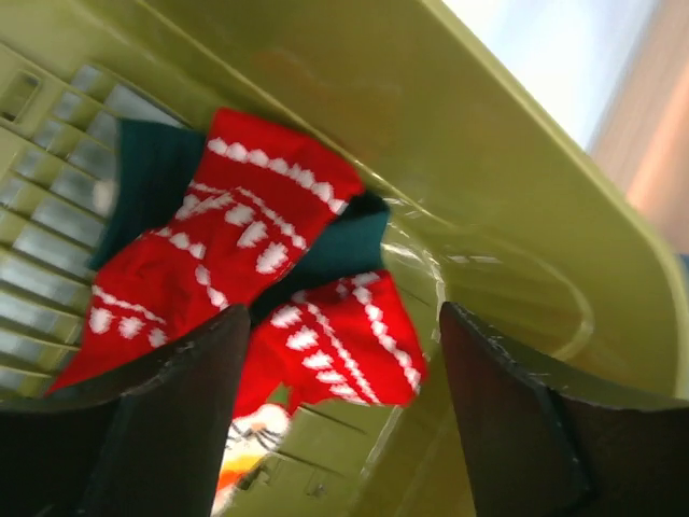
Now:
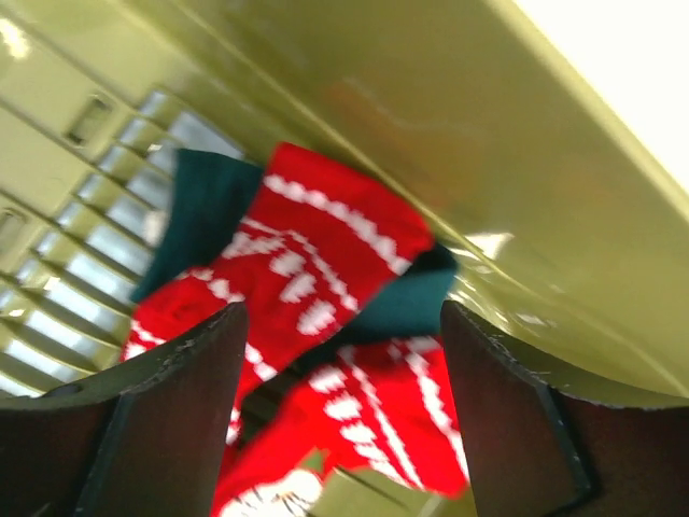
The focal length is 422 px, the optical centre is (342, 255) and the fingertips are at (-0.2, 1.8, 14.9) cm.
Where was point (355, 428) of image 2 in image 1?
[315, 356]
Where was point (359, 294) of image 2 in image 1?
[306, 234]
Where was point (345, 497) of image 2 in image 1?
[310, 431]
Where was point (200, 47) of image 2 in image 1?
[131, 22]
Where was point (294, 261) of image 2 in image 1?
[245, 212]
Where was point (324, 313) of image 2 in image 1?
[278, 254]
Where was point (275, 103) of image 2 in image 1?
[209, 73]
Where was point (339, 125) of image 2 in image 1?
[272, 90]
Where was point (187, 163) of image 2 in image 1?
[131, 133]
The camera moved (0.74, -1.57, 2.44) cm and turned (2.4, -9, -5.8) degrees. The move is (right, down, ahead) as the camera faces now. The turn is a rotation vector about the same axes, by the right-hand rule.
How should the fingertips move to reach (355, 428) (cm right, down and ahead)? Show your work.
Match in image 1: (315, 356)
Lens distortion: small
With the camera's turn undone = (315, 356) rotated by (-2.4, 9, 5.8) degrees = (370, 375)
Parallax in y = 375 - 428 = -53 px
Pixels from centre = 375 - 255 = 120 px
Depth = (focal length * move down - pixels from centre * move ahead) / parallax = (422 * (-1.57) - 120 * 2.44) / (-53) = (-662.54 - 292.8) / (-53) = -955.34 / (-53) = 18.0 cm
Right of the camera = (x - centre x) * depth / focal length = (355 - 342) * 18.0 / 422 = 0.6 cm
Down from the camera = (y - centre y) * depth / focal length = (428 - 255) * 18.0 / 422 = 7.4 cm
Offset = (right, down, depth) - fingertips = (0.6, 7.4, 18.0) - (-0.2, 1.8, 14.9) = (0.8, 5.6, 3.1) cm
Between the fingers? no
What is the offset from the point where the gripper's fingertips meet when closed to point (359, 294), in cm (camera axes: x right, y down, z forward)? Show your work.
Match in image 1: (306, 234)
Lens distortion: small
With the camera's turn undone = (306, 234) rotated by (-2.4, 9, 5.8) degrees = (374, 252)
Parallax in y = 252 - 294 = -42 px
Pixels from centre = 252 - 255 = -3 px
Depth = (focal length * move down - pixels from centre * move ahead) / parallax = (422 * (-1.57) - (-3) * 2.44) / (-42) = (-662.54 - (-7.32)) / (-42) = -655.22 / (-42) = 15.6 cm
Right of the camera = (x - centre x) * depth / focal length = (359 - 342) * 15.6 / 422 = 0.6 cm
Down from the camera = (y - centre y) * depth / focal length = (294 - 255) * 15.6 / 422 = 1.4 cm
Offset = (right, down, depth) - fingertips = (0.6, 1.4, 15.6) - (-0.2, 1.8, 14.9) = (0.8, -0.4, 0.7) cm
Between the fingers? maybe
